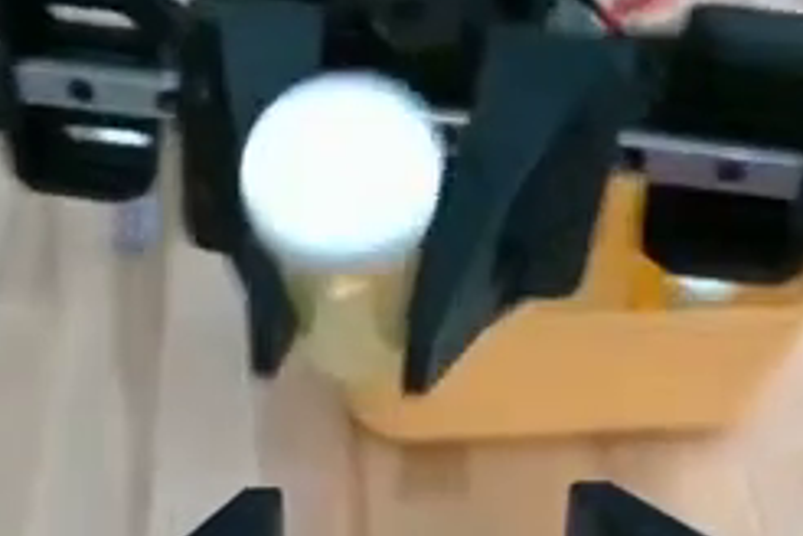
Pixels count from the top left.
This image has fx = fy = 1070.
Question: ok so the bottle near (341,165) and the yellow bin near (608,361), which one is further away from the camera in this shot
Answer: yellow bin

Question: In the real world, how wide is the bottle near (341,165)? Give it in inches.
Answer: 0.9

